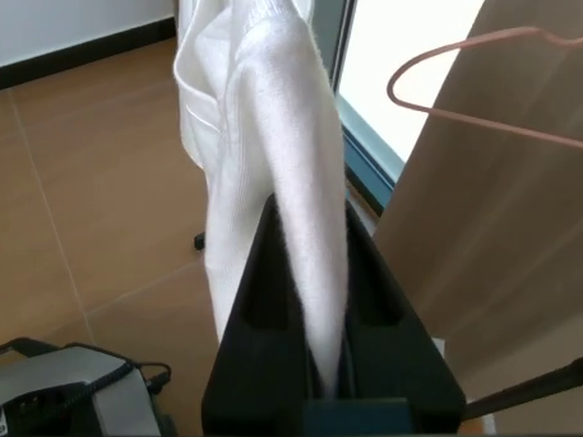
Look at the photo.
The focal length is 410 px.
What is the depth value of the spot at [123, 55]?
Depth: 1.70m.
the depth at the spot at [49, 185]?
Its depth is about 1.34m.
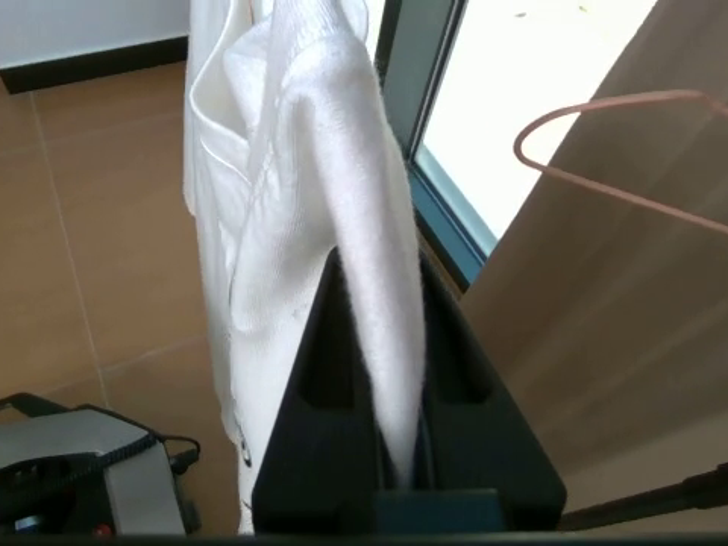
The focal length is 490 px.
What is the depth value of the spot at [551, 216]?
Depth: 0.78m.
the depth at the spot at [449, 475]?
Its depth is about 0.07m.
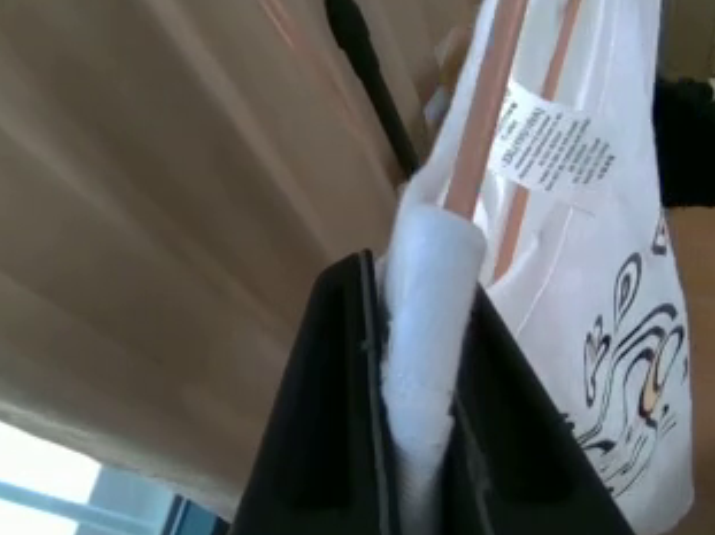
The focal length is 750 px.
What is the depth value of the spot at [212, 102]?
Depth: 0.86m.
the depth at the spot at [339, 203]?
Its depth is about 1.30m.
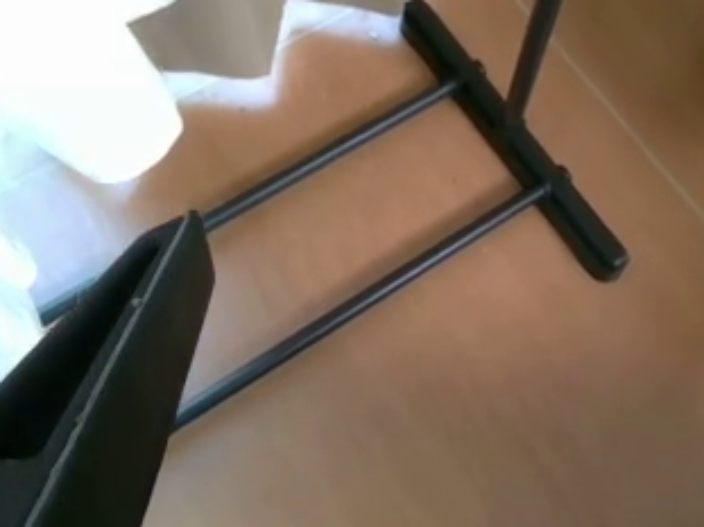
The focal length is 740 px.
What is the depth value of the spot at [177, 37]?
Depth: 0.77m.
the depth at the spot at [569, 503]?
Its depth is about 0.71m.
